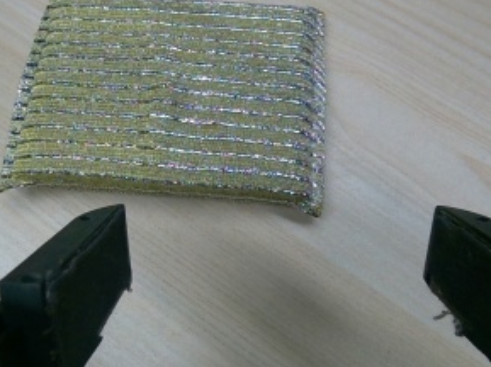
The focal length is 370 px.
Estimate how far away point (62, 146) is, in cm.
15.0
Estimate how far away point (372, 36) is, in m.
0.171
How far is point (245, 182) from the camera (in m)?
0.143
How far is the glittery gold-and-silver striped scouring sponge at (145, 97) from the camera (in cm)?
16.1
